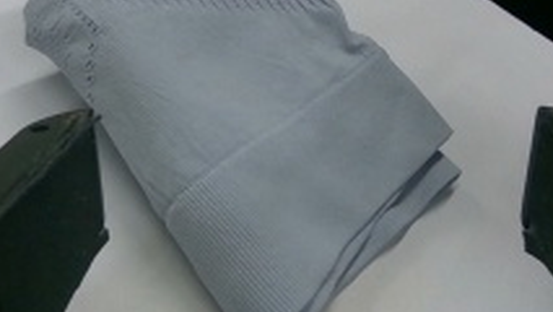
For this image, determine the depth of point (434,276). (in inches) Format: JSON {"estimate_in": 10.2}
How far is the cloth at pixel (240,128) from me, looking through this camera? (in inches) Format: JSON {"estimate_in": 8.5}
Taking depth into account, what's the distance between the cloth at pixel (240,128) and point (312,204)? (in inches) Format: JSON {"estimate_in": 1.6}
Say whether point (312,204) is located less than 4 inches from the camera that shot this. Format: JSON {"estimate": false}
